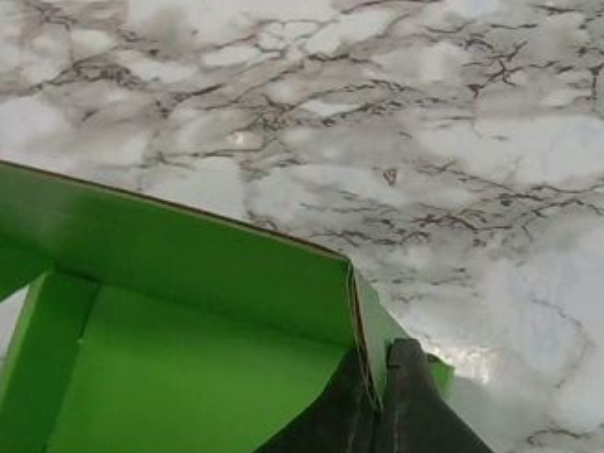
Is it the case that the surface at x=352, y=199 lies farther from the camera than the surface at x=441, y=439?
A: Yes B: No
A: Yes
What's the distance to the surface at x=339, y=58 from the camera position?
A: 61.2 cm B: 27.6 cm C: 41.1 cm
B: 27.6 cm
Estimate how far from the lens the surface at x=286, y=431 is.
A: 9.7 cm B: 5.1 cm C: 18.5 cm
A: 9.7 cm
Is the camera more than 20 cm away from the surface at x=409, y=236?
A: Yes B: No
A: Yes
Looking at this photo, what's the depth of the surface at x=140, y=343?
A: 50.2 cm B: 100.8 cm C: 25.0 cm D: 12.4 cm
C: 25.0 cm
